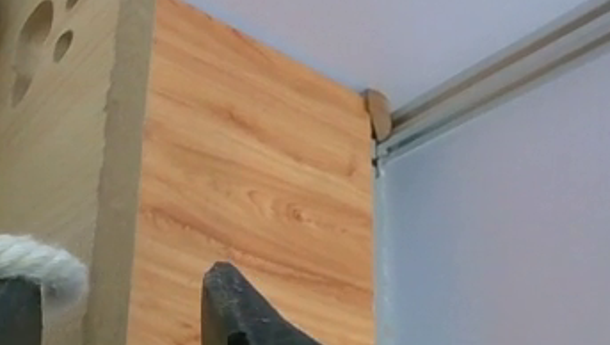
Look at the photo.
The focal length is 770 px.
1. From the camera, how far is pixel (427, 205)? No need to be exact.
73 centimeters
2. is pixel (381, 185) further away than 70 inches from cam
No
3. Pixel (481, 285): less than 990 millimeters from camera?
Yes
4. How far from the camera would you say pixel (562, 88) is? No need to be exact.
66 centimeters
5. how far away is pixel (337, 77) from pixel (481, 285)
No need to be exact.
22 centimeters
